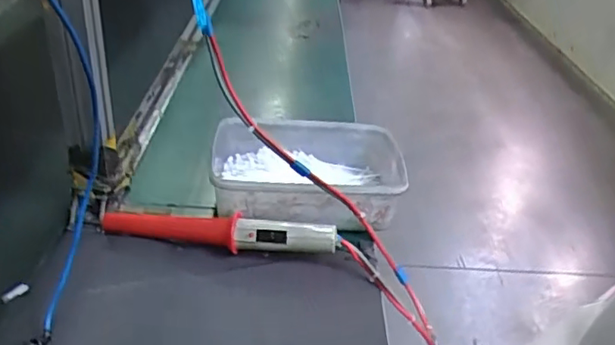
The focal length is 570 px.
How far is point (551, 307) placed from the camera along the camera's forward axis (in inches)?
65.98

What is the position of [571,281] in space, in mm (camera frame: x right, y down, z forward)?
(816, 336, 1767)

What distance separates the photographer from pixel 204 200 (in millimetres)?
718

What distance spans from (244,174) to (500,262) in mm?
1364

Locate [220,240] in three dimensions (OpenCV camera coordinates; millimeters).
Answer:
(-93, 72, 605)

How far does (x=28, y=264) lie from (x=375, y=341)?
0.358m

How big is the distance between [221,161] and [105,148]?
0.151 m

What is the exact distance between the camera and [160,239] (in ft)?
2.027

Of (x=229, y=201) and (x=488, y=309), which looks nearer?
(x=229, y=201)

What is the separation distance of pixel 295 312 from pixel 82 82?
0.326 metres

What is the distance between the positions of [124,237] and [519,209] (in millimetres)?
1924

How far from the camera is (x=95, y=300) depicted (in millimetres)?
541

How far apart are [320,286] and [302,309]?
35 millimetres

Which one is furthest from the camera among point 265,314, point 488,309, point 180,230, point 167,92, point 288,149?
point 488,309

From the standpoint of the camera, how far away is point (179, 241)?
61.4 cm

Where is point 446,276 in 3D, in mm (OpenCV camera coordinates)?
(421, 316, 1734)

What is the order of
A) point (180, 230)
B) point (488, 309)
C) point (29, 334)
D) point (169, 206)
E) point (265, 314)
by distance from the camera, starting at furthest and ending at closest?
point (488, 309) > point (169, 206) > point (180, 230) > point (265, 314) > point (29, 334)

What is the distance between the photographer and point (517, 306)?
1.668 m

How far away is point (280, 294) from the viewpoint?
0.570m

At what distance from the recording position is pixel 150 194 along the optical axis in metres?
0.712

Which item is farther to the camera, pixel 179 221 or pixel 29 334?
pixel 179 221

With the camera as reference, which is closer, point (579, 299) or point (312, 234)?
point (312, 234)

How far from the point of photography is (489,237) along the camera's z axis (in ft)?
6.605
